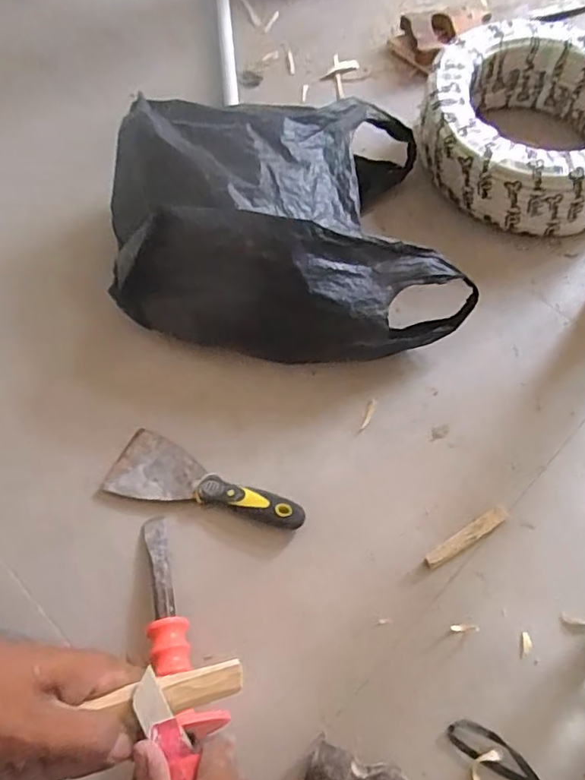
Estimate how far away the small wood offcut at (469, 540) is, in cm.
52.8
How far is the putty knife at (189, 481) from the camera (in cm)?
55.1
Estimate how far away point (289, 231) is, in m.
0.554
